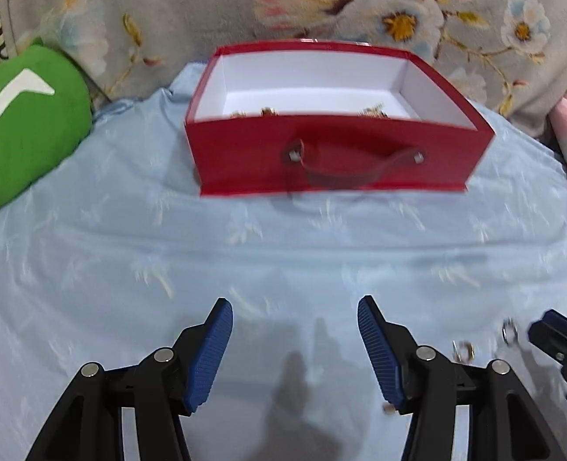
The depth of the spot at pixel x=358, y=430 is 0.129m.
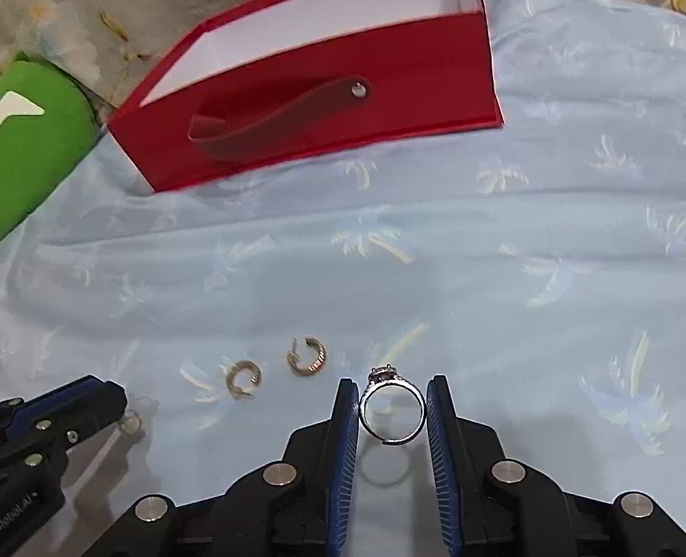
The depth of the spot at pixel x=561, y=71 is 0.331m.
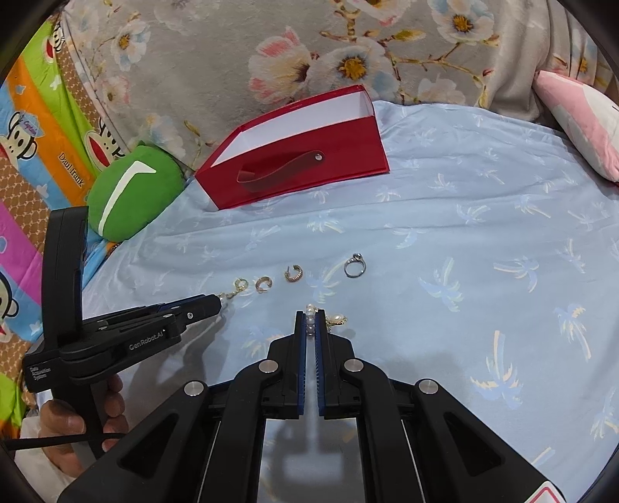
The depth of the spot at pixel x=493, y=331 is 0.130m.
